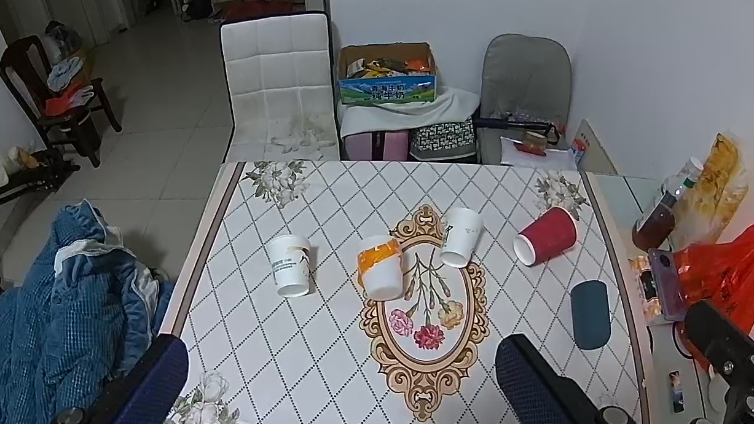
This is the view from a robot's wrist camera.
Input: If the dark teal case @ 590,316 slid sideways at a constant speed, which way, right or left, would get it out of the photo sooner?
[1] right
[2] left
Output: 1
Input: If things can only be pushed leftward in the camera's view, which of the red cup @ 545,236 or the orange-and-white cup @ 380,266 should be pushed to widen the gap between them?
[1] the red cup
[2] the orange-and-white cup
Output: 2
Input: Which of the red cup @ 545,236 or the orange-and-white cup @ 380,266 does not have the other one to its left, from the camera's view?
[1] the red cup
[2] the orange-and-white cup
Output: 2
